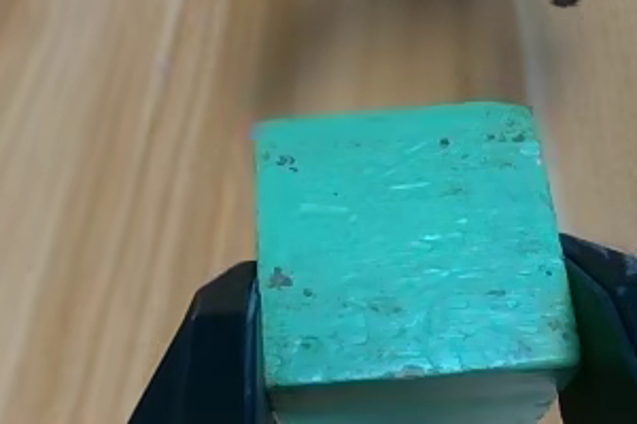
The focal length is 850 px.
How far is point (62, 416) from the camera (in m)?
0.245
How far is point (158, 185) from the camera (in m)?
0.293
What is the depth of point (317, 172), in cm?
11.5
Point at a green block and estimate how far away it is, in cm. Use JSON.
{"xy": [410, 261], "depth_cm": 10.8}
